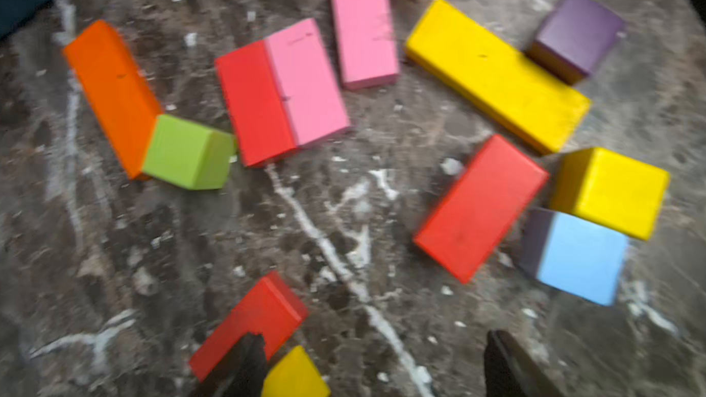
If the yellow cube located at [610, 188] were pulled directly toward the green cube located at [188, 156], would it move to the left or right in the image? -> left
Which appears later when sweeping across the photo from left to right, the purple cube located at [576, 37] or the green cube located at [188, 156]? -> the purple cube
To get the red block located at [487, 199] out of the picture by the longest sideways route, do I slide it left or right? -> left
